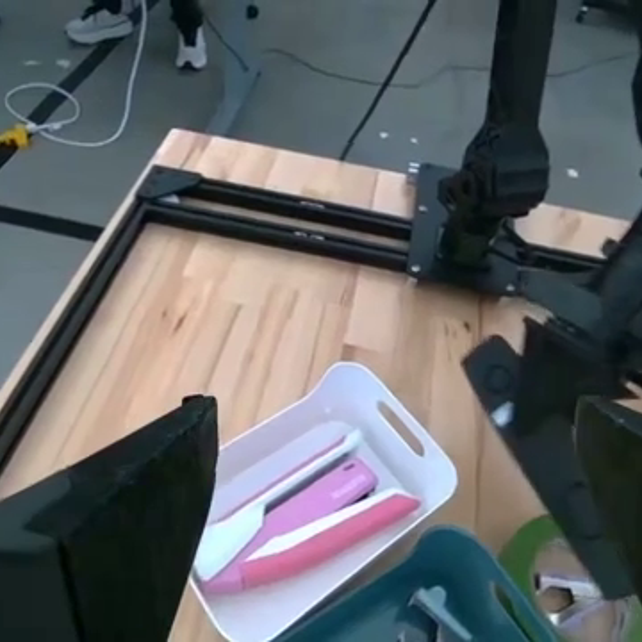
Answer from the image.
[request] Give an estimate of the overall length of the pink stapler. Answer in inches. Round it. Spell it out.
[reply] six inches
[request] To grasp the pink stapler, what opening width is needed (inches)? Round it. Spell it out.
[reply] two inches
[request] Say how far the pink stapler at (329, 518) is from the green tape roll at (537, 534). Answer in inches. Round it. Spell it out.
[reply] seven inches
